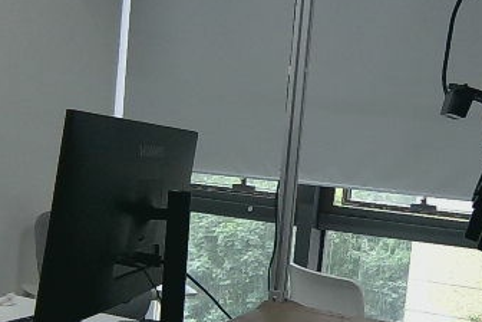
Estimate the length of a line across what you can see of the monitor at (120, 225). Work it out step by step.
Real size ≈ 31.7 cm
Opposite edges: (109, 310), (135, 120)
Size in pixels = √((135 − 109)² + (310 − 120)²) = 192 px
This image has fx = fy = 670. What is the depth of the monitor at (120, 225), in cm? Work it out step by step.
Depth = focal length × real size ÷ size in pixels = 670 × 31.7 ÷ 192 = 110.6 cm
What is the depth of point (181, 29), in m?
2.776
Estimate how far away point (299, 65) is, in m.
1.393
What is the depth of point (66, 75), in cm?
254.9
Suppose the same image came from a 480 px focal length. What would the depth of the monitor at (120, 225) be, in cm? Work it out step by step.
Depth = focal length × real size ÷ size in pixels = 480 × 31.7 ÷ 192 = 79.2 cm
